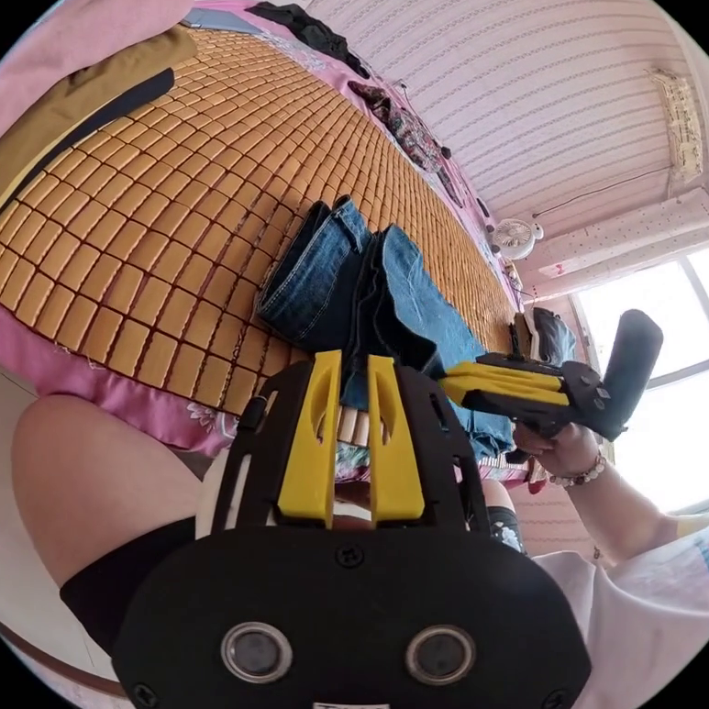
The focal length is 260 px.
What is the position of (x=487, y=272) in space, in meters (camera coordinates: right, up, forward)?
(0.531, 0.326, 0.922)

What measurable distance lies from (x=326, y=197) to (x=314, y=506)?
37.7 cm

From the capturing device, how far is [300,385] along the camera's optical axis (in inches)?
3.84

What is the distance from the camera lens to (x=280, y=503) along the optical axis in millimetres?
61

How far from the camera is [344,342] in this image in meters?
0.23

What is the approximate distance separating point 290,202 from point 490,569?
342 millimetres

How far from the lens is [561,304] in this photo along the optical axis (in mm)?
1573

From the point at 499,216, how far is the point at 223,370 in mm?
2331

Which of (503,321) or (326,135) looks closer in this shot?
(326,135)

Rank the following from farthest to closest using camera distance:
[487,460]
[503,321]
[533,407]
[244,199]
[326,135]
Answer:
1. [503,321]
2. [487,460]
3. [326,135]
4. [244,199]
5. [533,407]

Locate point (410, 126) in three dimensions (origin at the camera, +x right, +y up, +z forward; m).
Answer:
(0.193, 0.801, 0.682)

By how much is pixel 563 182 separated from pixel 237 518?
96.72 inches

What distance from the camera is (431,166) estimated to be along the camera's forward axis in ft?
2.52

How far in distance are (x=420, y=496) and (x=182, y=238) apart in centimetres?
24.4

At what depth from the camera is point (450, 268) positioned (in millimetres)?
613

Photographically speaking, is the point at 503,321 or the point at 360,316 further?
the point at 503,321

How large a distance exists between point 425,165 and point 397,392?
2.987 ft

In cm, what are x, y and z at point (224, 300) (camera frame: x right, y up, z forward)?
(-10.9, 4.5, 19.8)

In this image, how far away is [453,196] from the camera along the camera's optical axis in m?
0.88

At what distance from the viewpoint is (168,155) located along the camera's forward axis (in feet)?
0.57

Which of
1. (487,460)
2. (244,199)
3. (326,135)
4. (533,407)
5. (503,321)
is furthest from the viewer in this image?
(503,321)

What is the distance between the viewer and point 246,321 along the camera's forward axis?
21.0 cm

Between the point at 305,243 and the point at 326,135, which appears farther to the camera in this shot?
the point at 326,135
